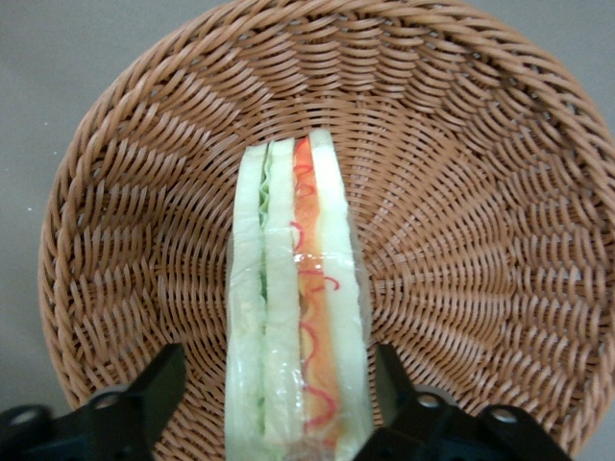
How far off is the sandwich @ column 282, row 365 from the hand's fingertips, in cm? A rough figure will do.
4cm
